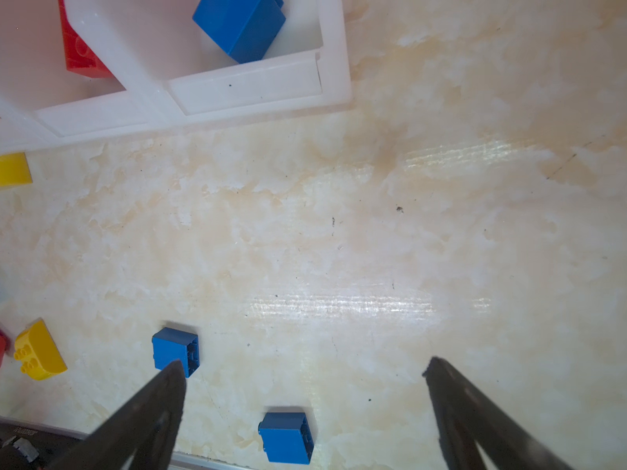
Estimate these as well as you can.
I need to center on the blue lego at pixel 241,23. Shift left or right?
left

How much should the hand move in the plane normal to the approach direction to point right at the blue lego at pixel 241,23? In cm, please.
3.4 to the left, 11.6 up

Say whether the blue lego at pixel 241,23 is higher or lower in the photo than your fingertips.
higher

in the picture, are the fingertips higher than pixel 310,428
yes

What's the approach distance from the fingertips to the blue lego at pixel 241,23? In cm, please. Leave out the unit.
11.9

